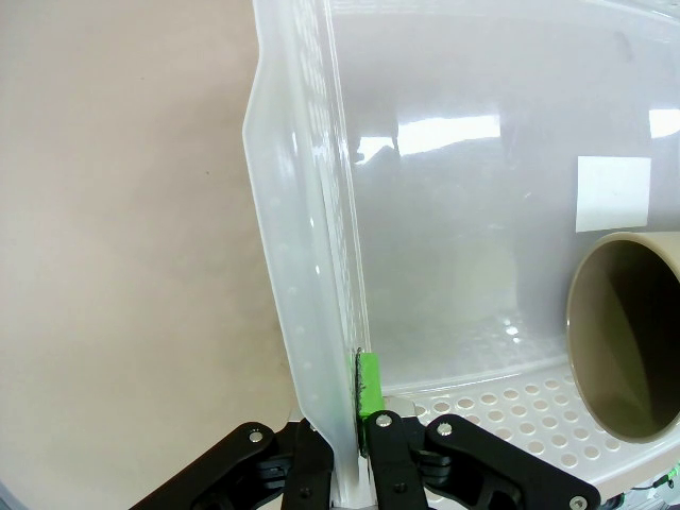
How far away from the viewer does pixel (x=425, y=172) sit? about 14.8 cm
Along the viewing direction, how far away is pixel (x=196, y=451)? about 21.1 cm
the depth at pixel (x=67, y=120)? about 14.4 cm
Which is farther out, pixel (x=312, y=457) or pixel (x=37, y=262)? pixel (x=37, y=262)
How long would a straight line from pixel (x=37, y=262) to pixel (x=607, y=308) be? about 30.7 cm
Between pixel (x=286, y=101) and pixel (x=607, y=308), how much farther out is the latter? about 9.0 cm
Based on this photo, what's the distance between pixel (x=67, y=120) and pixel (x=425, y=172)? about 16.8 cm
